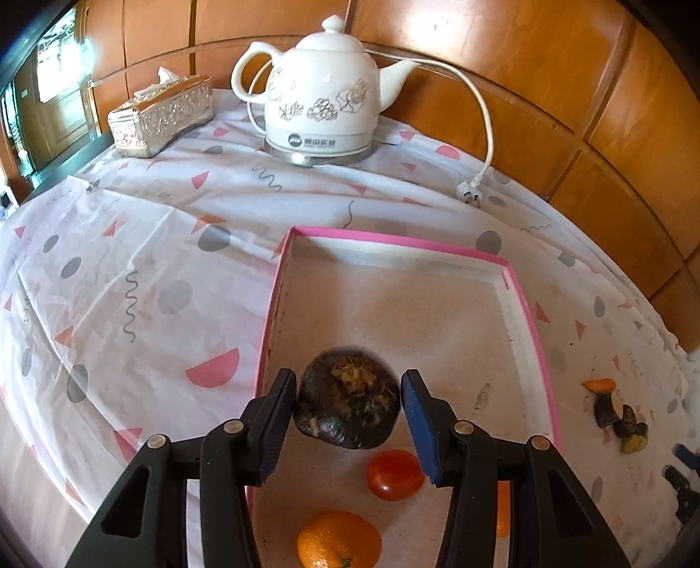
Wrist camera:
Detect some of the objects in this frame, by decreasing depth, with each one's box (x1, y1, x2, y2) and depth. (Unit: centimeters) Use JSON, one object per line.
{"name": "white ceramic electric kettle", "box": [231, 16, 419, 166], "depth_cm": 22.5}
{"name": "white box with pink rim", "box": [249, 227, 561, 568], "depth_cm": 19.8}
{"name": "red cherry tomato", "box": [366, 449, 424, 501], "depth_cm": 11.2}
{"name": "dark vegetable piece", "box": [294, 349, 400, 449], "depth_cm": 9.8}

